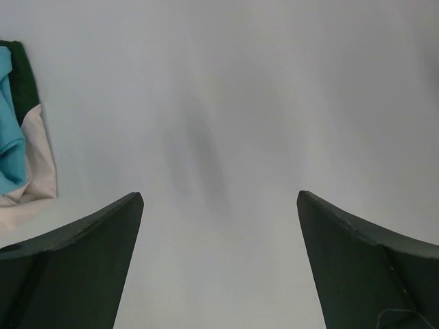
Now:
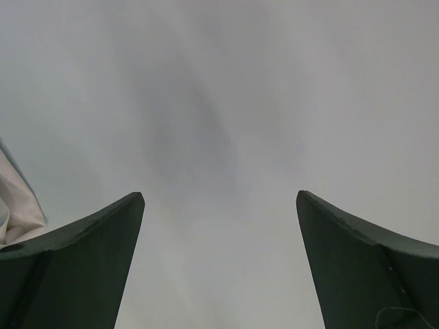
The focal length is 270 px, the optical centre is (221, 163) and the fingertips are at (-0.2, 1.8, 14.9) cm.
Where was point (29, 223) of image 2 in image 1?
[42, 193]
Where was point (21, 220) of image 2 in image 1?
[37, 189]
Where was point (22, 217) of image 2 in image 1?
[39, 186]
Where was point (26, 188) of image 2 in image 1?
[51, 162]
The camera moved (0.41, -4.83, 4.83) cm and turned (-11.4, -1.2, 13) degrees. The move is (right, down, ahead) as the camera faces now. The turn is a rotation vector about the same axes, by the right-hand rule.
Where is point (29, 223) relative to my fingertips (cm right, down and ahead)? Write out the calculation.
Same point in image 1: (42, 193)
Lens distortion: small
With the camera's turn undone = (42, 193) rotated by (11.4, 1.2, -13) degrees = (58, 177)
Disparity in y = 177 - 223 = -46 px
Pixels from centre = 177 - 163 = 14 px
Depth = (focal length × move down - pixels from centre × move ahead) / disparity = (270 × (-4.83) - 14 × 4.83) / (-46) = (-1304.1 - 67.62) / (-46) = -1371.72 / (-46) = 29.8 cm
Right of the camera ≈ -21.6 cm
Down from the camera ≈ 6.9 cm
From the fingertips = (right, down, depth) - fingertips = (-21.6, 6.9, 29.8) - (-0.2, 1.8, 14.9) = (-21.4, 5.1, 14.9) cm
If I closed now, would that point be between the fingertips? no
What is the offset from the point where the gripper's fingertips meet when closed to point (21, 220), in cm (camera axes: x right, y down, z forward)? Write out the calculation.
Same point in image 1: (37, 189)
Lens distortion: small
With the camera's turn undone = (37, 189) rotated by (11.4, 1.2, -13) degrees = (52, 175)
Disparity in y = 175 - 220 = -45 px
Pixels from centre = 175 - 163 = 12 px
Depth = (focal length × move down - pixels from centre × move ahead) / disparity = (270 × (-4.83) - 12 × 4.83) / (-45) = (-1304.1 - 57.96) / (-45) = -1362.06 / (-45) = 30.3 cm
Right of the camera ≈ -22.8 cm
Down from the camera ≈ 6.6 cm
From the fingertips = (right, down, depth) - fingertips = (-22.8, 6.6, 30.3) - (-0.2, 1.8, 14.9) = (-22.6, 4.8, 15.4) cm
If I closed now, would that point be between the fingertips? no
